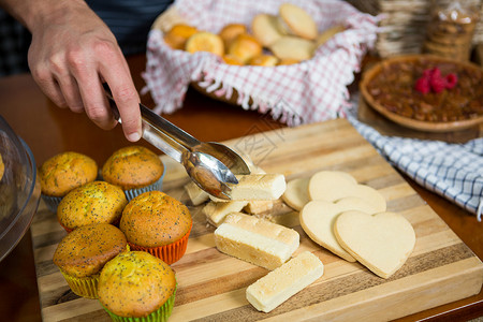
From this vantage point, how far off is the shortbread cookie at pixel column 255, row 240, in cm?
~60.4 centimetres
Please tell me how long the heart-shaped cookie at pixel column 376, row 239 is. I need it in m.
~0.071 metres
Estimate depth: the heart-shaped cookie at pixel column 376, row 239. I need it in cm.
~60.8 centimetres
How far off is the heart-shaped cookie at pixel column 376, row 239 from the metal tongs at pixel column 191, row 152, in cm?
~18.0 centimetres
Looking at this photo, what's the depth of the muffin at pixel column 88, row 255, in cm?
~56.3 centimetres
